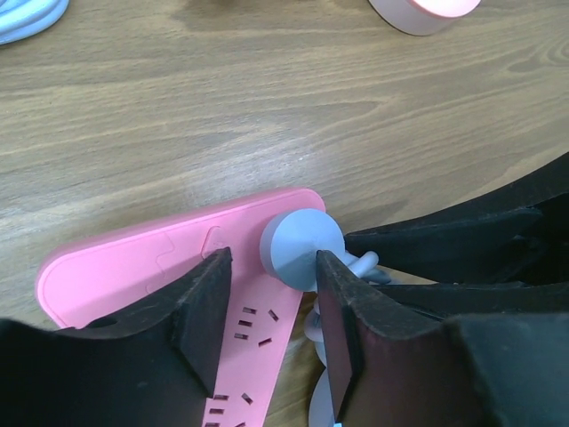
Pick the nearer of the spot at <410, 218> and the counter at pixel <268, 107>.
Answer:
counter at pixel <268, 107>
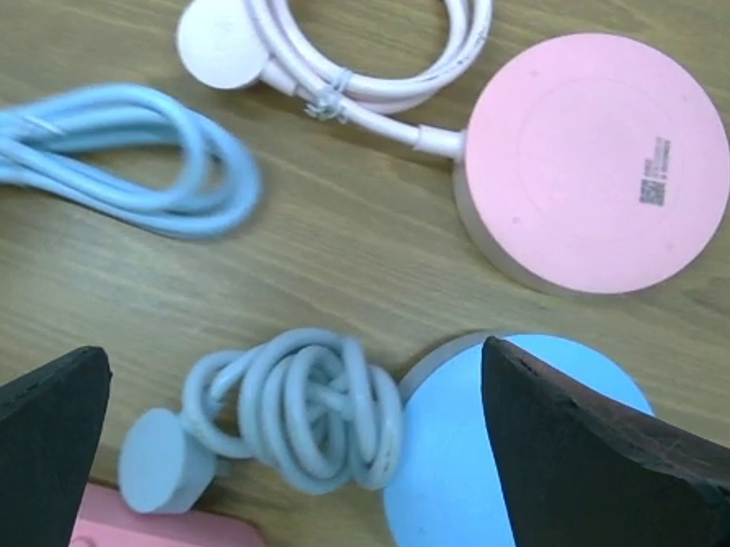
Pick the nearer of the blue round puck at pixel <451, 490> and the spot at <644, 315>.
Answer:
blue round puck at pixel <451, 490>
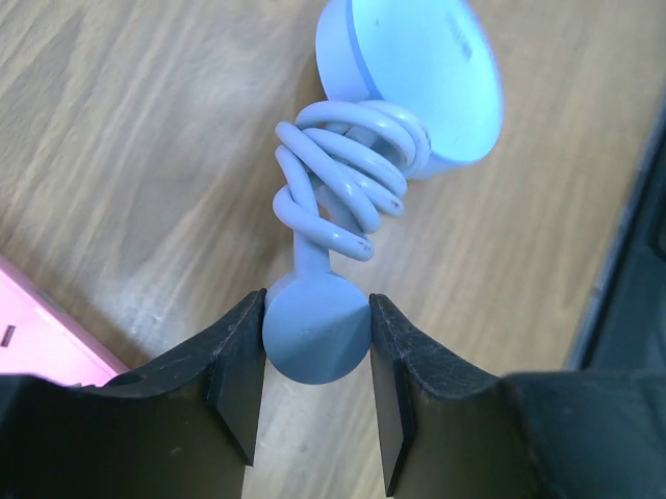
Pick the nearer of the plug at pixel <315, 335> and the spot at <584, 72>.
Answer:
plug at pixel <315, 335>
